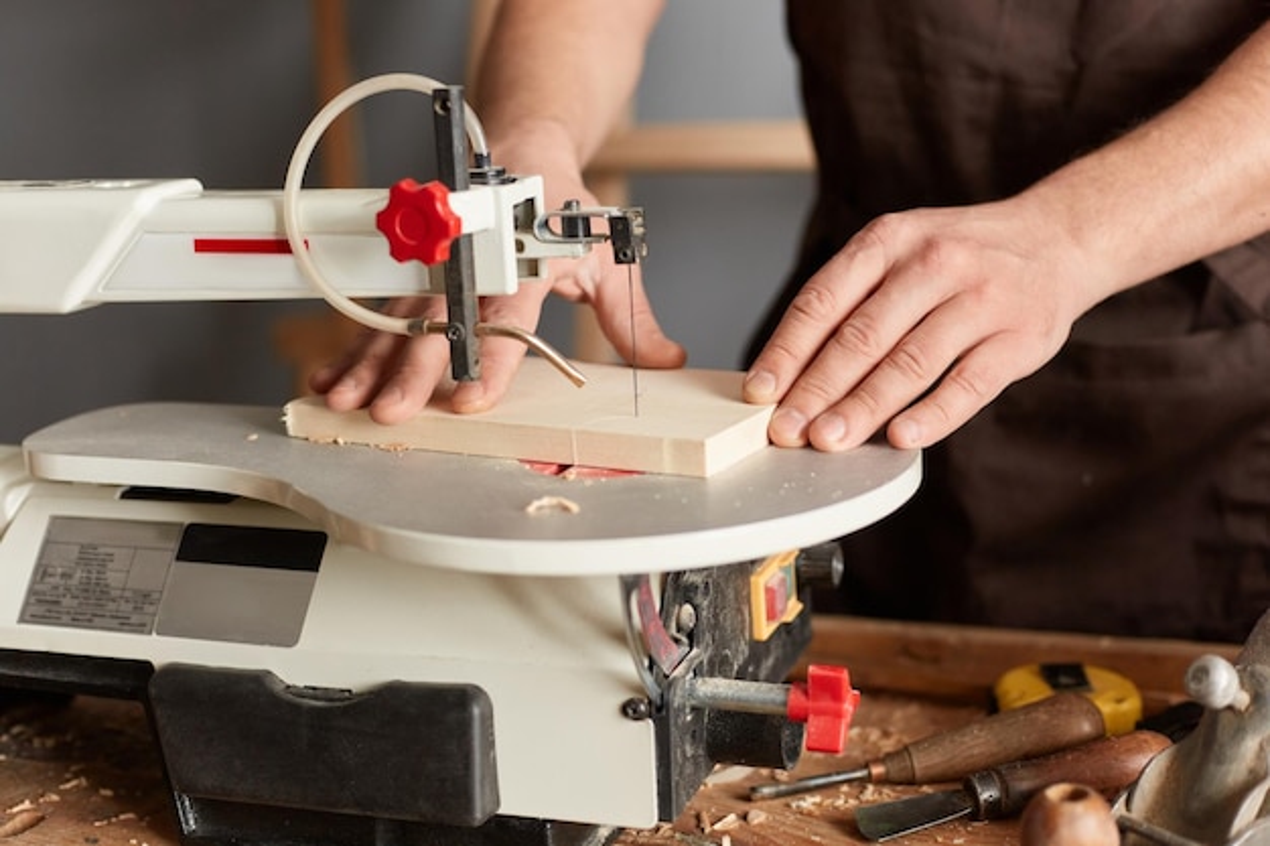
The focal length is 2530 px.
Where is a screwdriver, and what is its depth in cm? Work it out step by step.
Pixel: (966, 745)
Endpoints: (751, 798), (1100, 713)
Size in pixels = sqrt((1100 - 751)^2 + (798 - 713)^2) = 359 px
Physical size ≈ 18.1 cm
Distance from the camera = focal length * physical size / size in pixels = 2530 * 18.1 / 359 = 127.6 cm
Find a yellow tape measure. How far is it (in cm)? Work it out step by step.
Pixel: (1078, 682)
Endpoints: (999, 678), (1141, 702)
Size in pixels = sqrt((1141 - 999)^2 + (702 - 678)^2) = 144 px
Physical size ≈ 7.7 cm
Distance from the camera = focal length * physical size / size in pixels = 2530 * 7.7 / 144 = 135.3 cm
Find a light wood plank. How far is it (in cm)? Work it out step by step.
Pixel: (575, 423)
Endpoints: (287, 427), (769, 414)
Size in pixels = sqrt((769 - 287)^2 + (427 - 414)^2) = 482 px
Physical size ≈ 23.5 cm
Distance from the camera = focal length * physical size / size in pixels = 2530 * 23.5 / 482 = 123.4 cm
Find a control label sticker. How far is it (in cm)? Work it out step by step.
Pixel: (102, 575)
Endpoints: (23, 603), (175, 552)
Size in pixels = sqrt((175 - 23)^2 + (603 - 552)^2) = 160 px
Physical size ≈ 8.1 cm
Distance from the camera = focal length * physical size / size in pixels = 2530 * 8.1 / 160 = 128.1 cm
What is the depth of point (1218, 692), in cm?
107.4
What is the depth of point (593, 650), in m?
1.159
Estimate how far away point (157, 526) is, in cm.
127.1
